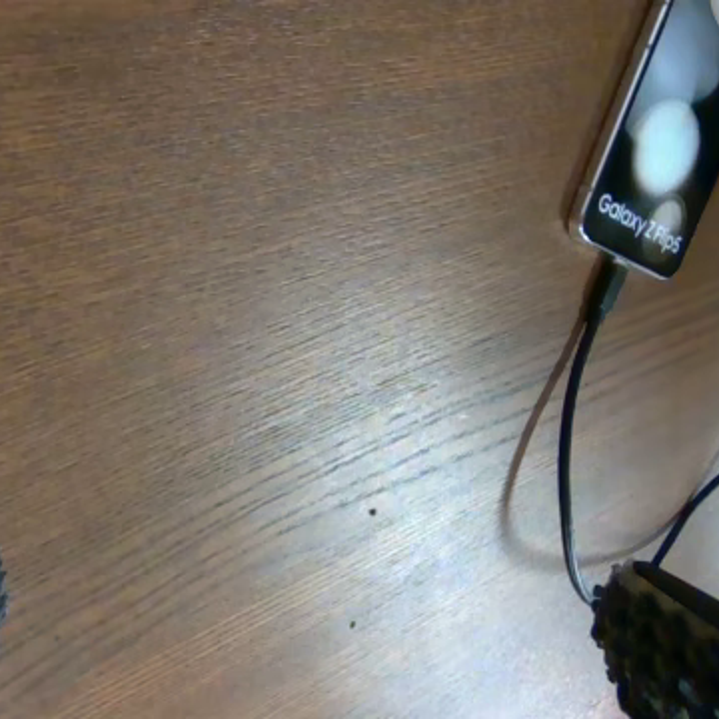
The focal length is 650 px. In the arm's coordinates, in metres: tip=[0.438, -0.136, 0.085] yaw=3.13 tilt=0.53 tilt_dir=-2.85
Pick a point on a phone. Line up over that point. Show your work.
Phone: pixel (706, 42)
Where the gripper would land: (135, 390)
Offset right in the image ≈ 0.213 m
Offset up in the image ≈ 0.102 m
Image right, in the arm's axes = (cos(yaw), sin(yaw)) = (cos(3.13), sin(3.13)) = (-1.000, 0.012)
Image up, in the arm's axes = (-sin(yaw), cos(yaw)) = (-0.012, -1.000)
Move = offset right · image right + offset up · image up = 0.213 · (-1.000, 0.012) + 0.102 · (-0.012, -1.000) = (-0.214, -0.099) m
Target = tip + move = (0.438, -0.136) + (-0.214, -0.099) = (0.224, -0.235) m
Length of the move = √((-0.214)² + (-0.099)²) = 0.236 m
Lined up already (within 0.02 m)? 0.236 ≥ 0.02, so no
